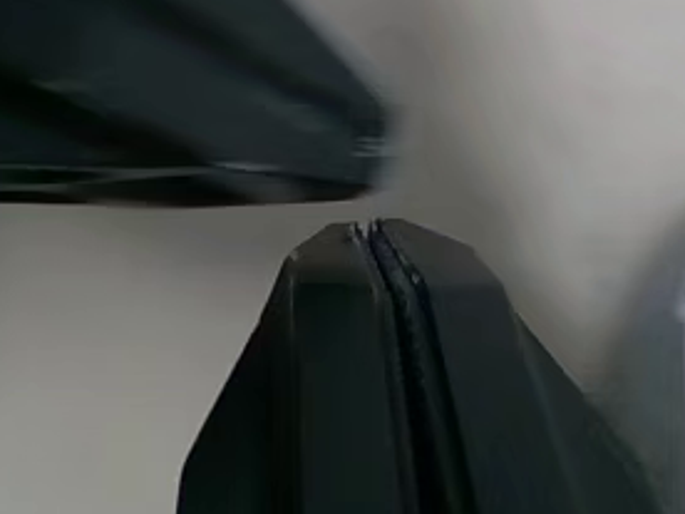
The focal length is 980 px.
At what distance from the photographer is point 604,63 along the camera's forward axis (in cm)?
15.2

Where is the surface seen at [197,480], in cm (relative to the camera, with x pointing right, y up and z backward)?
(-1.0, -1.5, -6.8)

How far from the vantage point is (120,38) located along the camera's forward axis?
0.065 m

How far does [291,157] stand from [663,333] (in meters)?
0.065

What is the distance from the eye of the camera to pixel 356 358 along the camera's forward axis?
0.070 meters

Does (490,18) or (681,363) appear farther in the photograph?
(490,18)

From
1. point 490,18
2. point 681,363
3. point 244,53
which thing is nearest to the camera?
point 244,53

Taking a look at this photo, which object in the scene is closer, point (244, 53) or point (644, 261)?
point (244, 53)

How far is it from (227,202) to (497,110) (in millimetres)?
74

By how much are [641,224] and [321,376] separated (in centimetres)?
9.1

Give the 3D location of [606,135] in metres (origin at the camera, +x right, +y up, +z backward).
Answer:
(0.039, 0.018, -0.149)

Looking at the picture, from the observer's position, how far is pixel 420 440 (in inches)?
2.62

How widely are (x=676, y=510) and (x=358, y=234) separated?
0.173ft

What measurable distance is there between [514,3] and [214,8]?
0.091 metres

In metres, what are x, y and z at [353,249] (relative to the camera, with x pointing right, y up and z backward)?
(0.001, 0.001, -0.088)

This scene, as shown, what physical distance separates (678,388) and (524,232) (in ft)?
0.110

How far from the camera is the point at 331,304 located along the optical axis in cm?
7.6

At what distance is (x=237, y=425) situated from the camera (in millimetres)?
72

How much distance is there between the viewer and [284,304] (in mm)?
79

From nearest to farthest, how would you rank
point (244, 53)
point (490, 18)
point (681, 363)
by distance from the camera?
point (244, 53) < point (681, 363) < point (490, 18)

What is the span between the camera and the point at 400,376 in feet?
0.233

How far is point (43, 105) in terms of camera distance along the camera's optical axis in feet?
0.211
